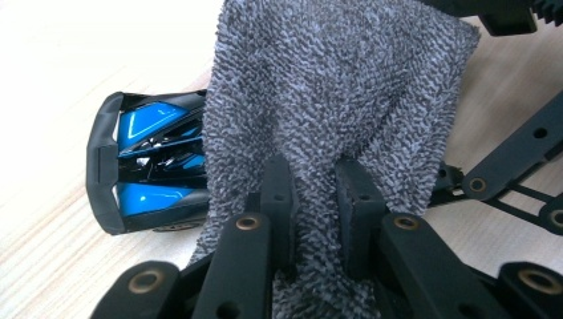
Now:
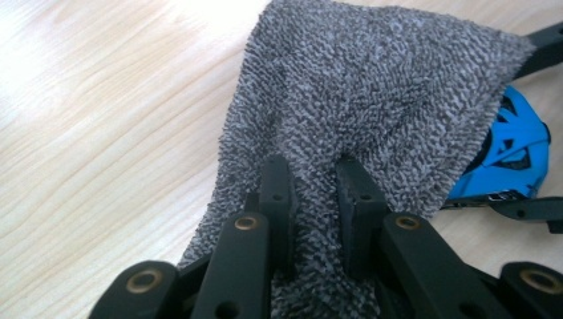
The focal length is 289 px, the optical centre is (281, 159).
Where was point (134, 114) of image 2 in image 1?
[13, 145]
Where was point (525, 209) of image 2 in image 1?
moved
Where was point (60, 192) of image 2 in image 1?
out of view
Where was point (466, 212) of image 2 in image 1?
hidden
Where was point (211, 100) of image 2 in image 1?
hidden
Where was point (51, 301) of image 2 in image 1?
out of view
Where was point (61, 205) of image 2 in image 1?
out of view
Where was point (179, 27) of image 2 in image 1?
[61, 50]
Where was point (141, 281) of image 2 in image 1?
on the gripper
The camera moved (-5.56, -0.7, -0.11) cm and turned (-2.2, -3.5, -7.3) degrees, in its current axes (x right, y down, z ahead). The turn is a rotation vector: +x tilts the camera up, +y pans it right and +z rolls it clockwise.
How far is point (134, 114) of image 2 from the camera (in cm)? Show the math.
Same point in image 1: (13, 145)
Lens distortion: small
Corrected for the turn = (13, 145) rotated by (2.2, 3.5, 7.3) degrees = (47, 104)
Disparity in x = 47 − 134 = -87 px
Pixels from centre = 47 − 281 = -234 px
Depth = (focal length × move right − pixels from centre × move ahead) ÷ disparity = (289 × (-5.56) − (-234) × (-0.11)) ÷ (-87) = (-1606.84 − 25.74) ÷ (-87) = -1632.58 ÷ (-87) = 18.8 cm
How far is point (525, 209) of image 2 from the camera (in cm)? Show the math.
Same point in image 1: it moved, so can't triangulate
Depth ≈ 12.2 cm
